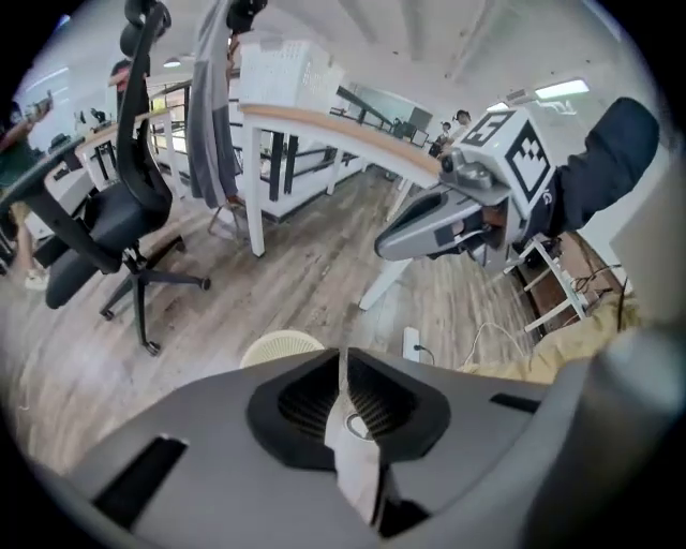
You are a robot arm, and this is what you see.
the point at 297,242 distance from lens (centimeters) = 105.8
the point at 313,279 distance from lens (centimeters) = 91.7
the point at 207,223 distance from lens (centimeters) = 92.2
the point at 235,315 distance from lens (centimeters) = 65.5
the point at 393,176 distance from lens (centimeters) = 275.1
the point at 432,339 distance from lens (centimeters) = 87.8
